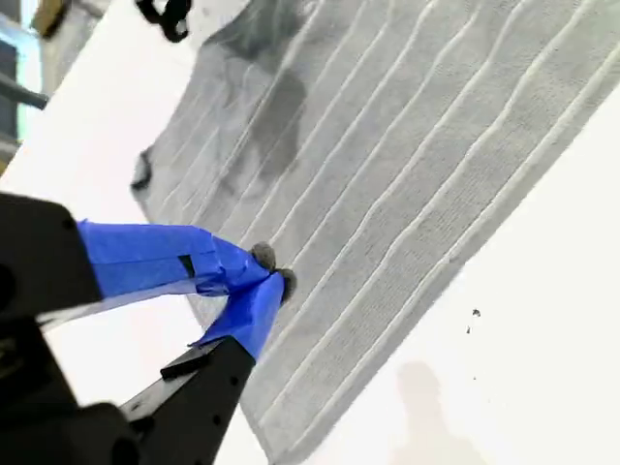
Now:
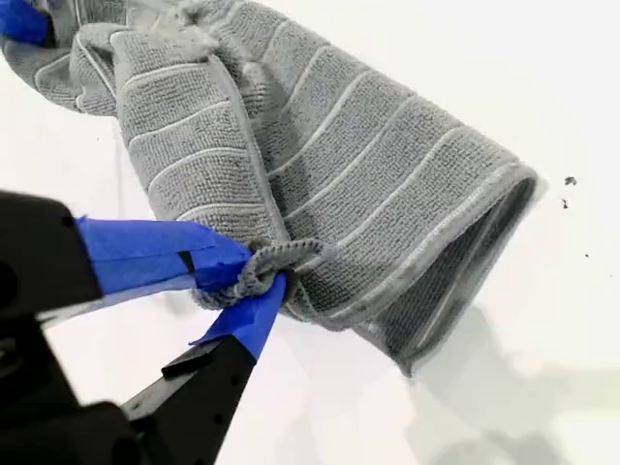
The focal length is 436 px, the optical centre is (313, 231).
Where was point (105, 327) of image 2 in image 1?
[84, 331]
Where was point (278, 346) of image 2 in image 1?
hidden
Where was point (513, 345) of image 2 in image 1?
[409, 444]
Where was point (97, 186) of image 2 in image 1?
[124, 207]
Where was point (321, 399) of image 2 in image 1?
[242, 451]
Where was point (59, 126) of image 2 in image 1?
[113, 149]
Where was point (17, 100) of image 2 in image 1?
[87, 117]
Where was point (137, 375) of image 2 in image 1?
[95, 382]
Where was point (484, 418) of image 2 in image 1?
out of view
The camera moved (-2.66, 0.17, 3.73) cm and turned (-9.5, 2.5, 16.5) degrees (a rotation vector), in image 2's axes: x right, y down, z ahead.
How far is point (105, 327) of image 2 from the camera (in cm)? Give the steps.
Same point in image 1: (84, 331)
Lens distortion: small
Corrected for the turn = (84, 331) rotated by (9.5, -2.5, -16.5) degrees = (96, 322)
Shift in x = 96 - 105 = -9 px, too small to triangulate
Depth by eye ≈ 37.5 cm
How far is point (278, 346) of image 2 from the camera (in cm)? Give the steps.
Same point in image 1: hidden, so can't triangulate
Depth by eye ≈ 26.3 cm
